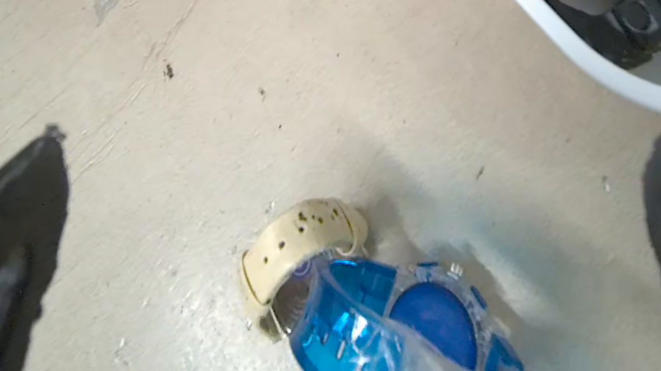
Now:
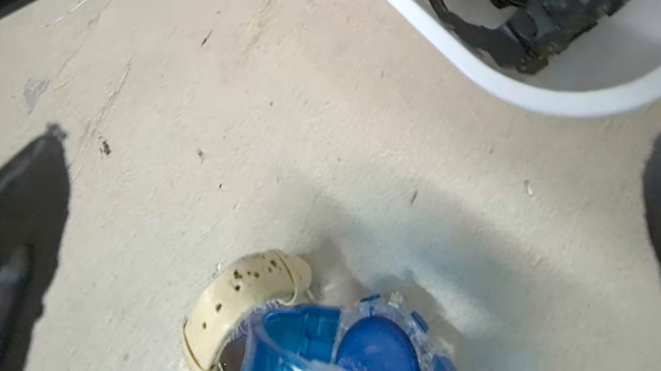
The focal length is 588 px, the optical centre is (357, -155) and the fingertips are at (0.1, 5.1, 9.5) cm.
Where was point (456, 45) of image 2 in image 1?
[556, 22]
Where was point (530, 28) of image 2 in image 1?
[642, 19]
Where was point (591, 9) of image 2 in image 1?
out of view
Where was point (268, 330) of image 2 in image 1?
[334, 277]
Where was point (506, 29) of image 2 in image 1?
[610, 17]
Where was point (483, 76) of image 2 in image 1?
[584, 58]
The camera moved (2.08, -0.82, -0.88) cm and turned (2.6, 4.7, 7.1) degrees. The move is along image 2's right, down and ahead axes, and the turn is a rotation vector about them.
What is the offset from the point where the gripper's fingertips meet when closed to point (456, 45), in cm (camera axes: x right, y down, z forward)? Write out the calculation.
Same point in image 1: (556, 22)
Lens distortion: small
With the camera's turn undone = (556, 22) rotated by (-2.6, -4.7, -7.1) degrees = (528, 24)
Disparity in x = 528 - 456 = 72 px
Pixels from centre = 528 - 357 = 171 px
Depth = (focal length × move right - pixels from centre × move ahead) / disparity = (588 × 2.08 - 171 × (-0.88)) / 72 = (1223.04 - (-150.48)) / 72 = 1373.52 / 72 = 19.1 cm
Right of the camera ≈ 3.2 cm
Down from the camera ≈ 6.0 cm
Offset = (right, down, depth) - fingertips = (3.2, 6.0, 19.1) - (0.1, 5.1, 9.5) = (3.1, 0.9, 9.6) cm
Is that point where the fingertips would close? no
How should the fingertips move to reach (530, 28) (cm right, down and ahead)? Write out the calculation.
Same point in image 1: (642, 19)
Lens distortion: small
With the camera's turn undone = (642, 19) rotated by (-2.6, -4.7, -7.1) degrees = (608, 8)
Disparity in x = 608 - 530 = 78 px
Pixels from centre = 608 - 357 = 251 px
Depth = (focal length × move right - pixels from centre × move ahead) / disparity = (588 × 2.08 - 251 × (-0.88)) / 78 = (1223.04 - (-220.88)) / 78 = 1443.92 / 78 = 18.5 cm
Right of the camera ≈ 5.5 cm
Down from the camera ≈ 5.4 cm
Offset = (right, down, depth) - fingertips = (5.5, 5.4, 18.5) - (0.1, 5.1, 9.5) = (5.4, 0.3, 9.0) cm
Is that point where the fingertips would close? no
